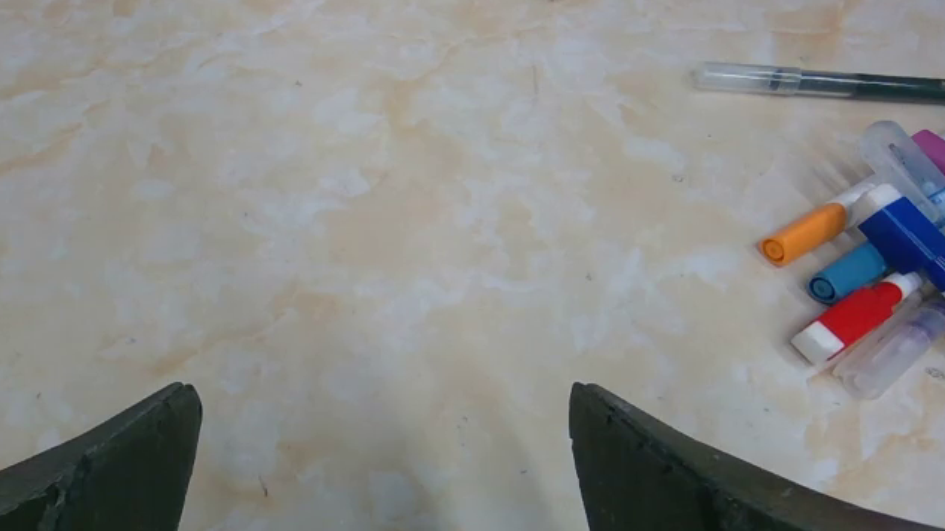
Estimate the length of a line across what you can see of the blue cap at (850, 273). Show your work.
Physical size ≈ 2.6 cm
Endpoints: (812, 296), (881, 255)
Size in pixels = √((881 − 812)² + (296 − 255)²) = 80 px
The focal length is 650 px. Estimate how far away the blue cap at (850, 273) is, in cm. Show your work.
Distance from the camera = focal length × physical size / size in pixels = 650 × 2.6 / 80 = 21.1 cm
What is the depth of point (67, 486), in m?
0.088
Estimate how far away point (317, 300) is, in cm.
23.8
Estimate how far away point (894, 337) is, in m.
0.210
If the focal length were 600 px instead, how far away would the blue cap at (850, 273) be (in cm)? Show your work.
Distance from the camera = focal length × physical size / size in pixels = 600 × 2.6 / 80 = 19.5 cm
